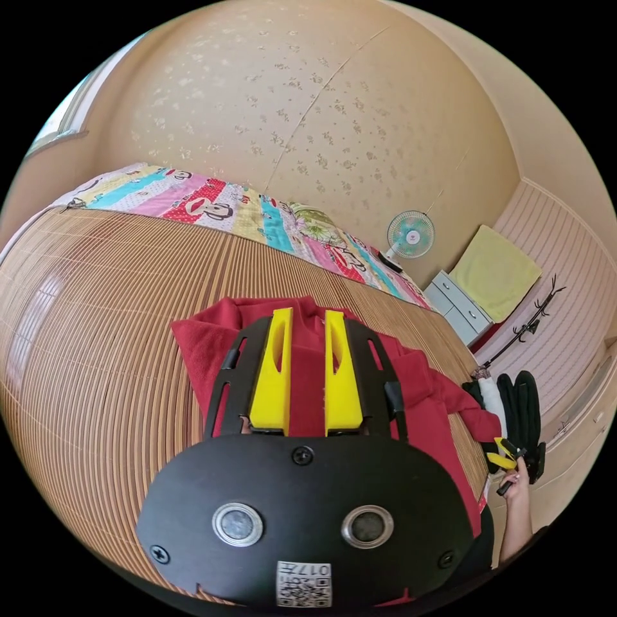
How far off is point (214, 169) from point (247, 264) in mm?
1148

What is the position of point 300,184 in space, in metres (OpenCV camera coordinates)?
(-0.089, -0.982, 1.171)

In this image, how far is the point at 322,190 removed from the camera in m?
1.24

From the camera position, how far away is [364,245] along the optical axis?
158.2 centimetres

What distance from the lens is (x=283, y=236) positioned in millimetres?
786

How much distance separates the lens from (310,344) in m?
0.34

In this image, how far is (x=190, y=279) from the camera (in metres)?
0.32

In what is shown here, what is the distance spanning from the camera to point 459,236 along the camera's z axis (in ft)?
5.87

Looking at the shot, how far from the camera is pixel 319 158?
1045 mm

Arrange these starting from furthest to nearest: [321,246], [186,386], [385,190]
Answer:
[385,190] → [321,246] → [186,386]

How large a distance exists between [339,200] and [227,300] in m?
1.43

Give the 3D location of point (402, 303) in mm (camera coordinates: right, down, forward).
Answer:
(499, -59, 926)

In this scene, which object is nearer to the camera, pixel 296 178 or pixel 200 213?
pixel 200 213

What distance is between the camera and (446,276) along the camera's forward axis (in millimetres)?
2076

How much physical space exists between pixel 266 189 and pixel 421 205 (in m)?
1.49

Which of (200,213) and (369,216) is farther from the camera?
(369,216)

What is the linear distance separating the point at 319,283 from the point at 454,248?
2.48m

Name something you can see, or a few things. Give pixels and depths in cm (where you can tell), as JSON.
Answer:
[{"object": "bamboo mat", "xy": [97, 334]}, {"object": "cartoon-print quilt", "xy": [212, 202], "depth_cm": 67.5}, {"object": "fan", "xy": [410, 234], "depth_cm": 131.9}, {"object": "red long sleeve", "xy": [421, 389]}]
